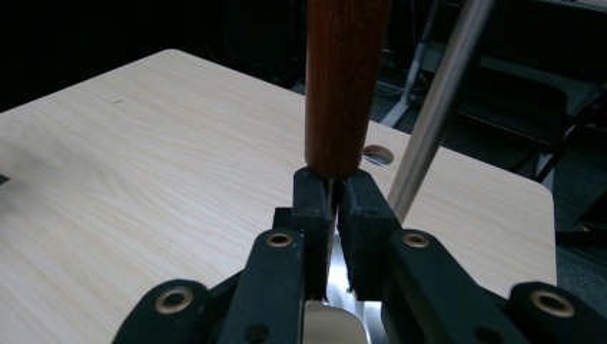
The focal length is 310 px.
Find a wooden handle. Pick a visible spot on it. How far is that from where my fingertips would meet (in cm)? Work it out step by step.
Where the fingertips would meet: at (327, 195), depth: about 11.2 cm
Wooden handle: at (347, 22), depth: about 6.7 cm
Ahead = object depth - fingertip depth = 6.7 - 11.2 = -4.5 cm
Right of the fingertips: about 0.1 cm
Down from the fingertips: about -4.1 cm
Distance = sqrt(ahead^2 + right^2 + down^2) = sqrt((-4.5)^2 + 0.1^2 + (-4.1)^2) = 6.1 cm
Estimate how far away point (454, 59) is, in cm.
15.2
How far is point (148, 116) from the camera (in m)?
0.521
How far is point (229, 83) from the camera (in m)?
0.620
